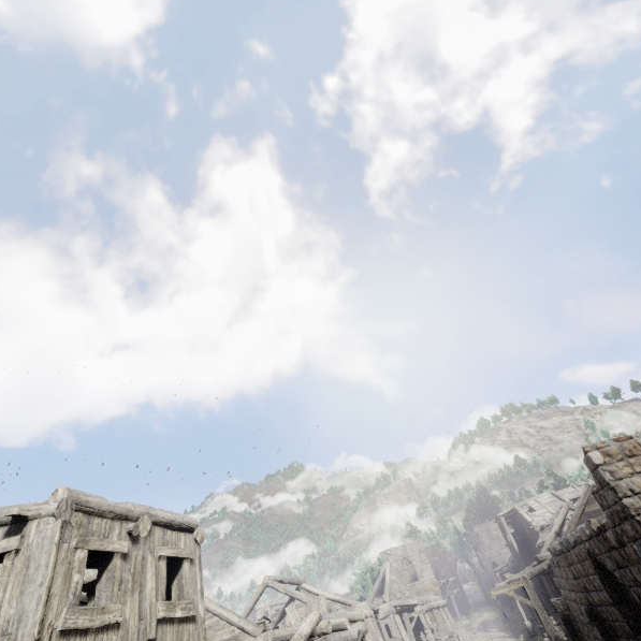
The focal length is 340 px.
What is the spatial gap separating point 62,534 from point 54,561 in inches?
18.7

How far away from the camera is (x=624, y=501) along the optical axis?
7.80m

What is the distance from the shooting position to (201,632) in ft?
28.4

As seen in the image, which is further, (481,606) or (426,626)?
(481,606)

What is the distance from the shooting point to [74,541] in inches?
267

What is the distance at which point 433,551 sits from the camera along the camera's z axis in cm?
6667

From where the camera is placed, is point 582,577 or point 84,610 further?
point 582,577

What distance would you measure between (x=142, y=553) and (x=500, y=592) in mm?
12965

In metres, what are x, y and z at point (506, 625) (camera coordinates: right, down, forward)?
(23.85, 39.13, 44.54)

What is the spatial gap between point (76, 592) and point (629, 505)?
1154 cm

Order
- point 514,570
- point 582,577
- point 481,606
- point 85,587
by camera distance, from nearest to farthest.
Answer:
point 85,587
point 582,577
point 514,570
point 481,606

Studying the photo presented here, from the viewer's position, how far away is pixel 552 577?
25.9m

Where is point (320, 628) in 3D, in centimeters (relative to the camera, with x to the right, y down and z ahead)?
(0, 1185, 1336)

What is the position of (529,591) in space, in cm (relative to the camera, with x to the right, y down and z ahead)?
(776, 1003, 1285)

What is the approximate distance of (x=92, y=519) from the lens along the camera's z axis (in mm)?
7380

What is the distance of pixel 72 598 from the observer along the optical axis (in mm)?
6295

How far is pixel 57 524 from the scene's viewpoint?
6.60m

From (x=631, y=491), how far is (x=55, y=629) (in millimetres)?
11831

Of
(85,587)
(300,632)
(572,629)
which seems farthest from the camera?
(572,629)

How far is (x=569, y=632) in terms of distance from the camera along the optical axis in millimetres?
16340

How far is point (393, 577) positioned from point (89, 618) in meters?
35.8

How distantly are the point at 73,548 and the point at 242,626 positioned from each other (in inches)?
442

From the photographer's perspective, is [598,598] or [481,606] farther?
[481,606]
